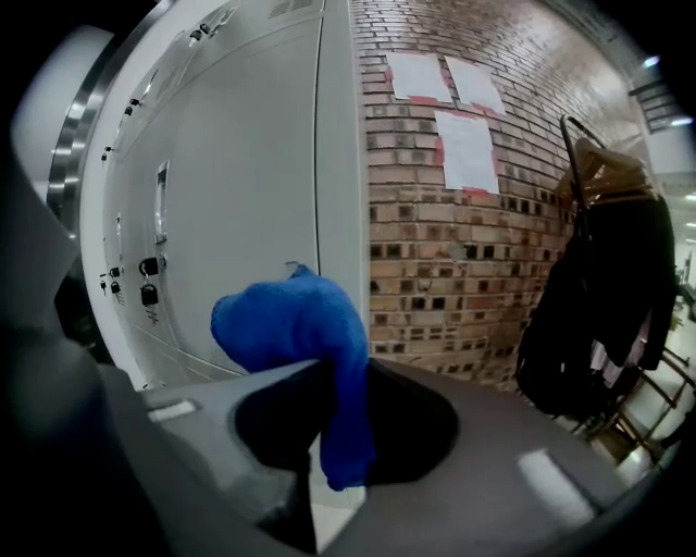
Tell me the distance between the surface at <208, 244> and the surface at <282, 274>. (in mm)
Around 93 mm.
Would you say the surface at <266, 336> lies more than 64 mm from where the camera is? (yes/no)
Yes.
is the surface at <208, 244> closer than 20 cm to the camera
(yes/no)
Yes.
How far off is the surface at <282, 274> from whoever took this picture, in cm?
Around 12.9 cm.
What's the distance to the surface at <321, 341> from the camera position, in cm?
9.5 cm.
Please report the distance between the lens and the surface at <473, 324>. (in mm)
That's 533 mm.
